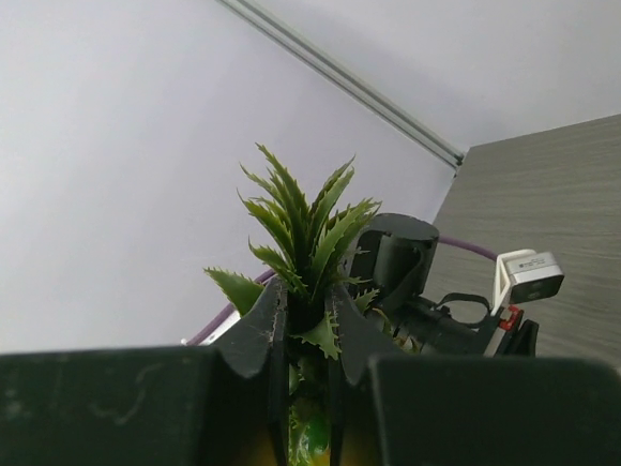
[request] What's the length of the vector from the spot at pixel column 545, row 228 to the spot at pixel column 422, row 423, in centimetres?
[reply] approximately 63.0 centimeters
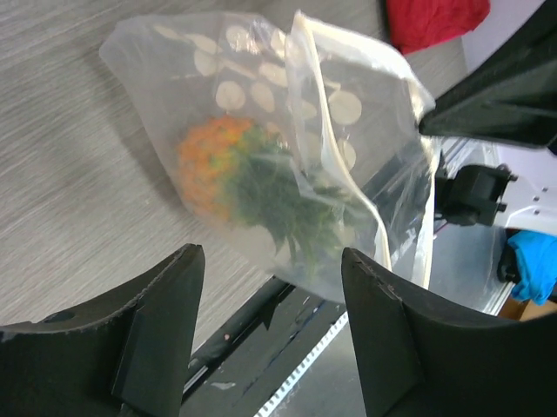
[request] What's the length of the vector from the spot at pixel column 51, row 185 to the spot at pixel column 143, row 136, in centimetres?
[reply] approximately 8.8 centimeters
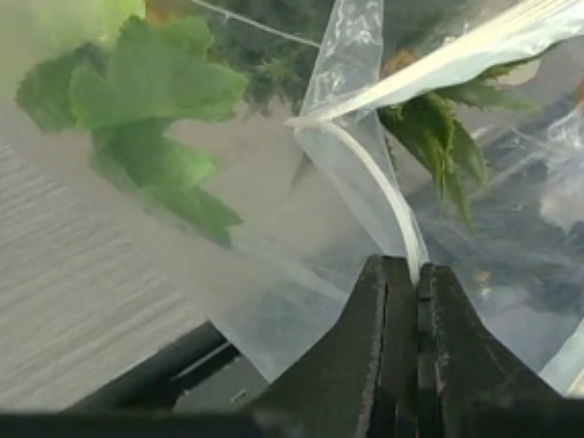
[request] What's the length of the vector from the spot at pixel column 103, row 369 to the spot at pixel column 427, row 291, in centimetres?
[reply] approximately 33.3 centimeters
